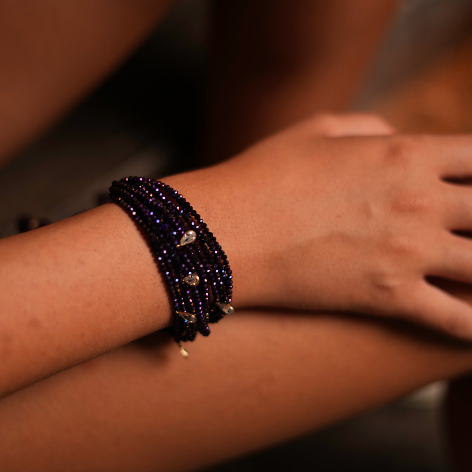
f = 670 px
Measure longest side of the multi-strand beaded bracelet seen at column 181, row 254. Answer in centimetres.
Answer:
6.0
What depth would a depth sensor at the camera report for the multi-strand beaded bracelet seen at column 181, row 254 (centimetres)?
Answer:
24.5
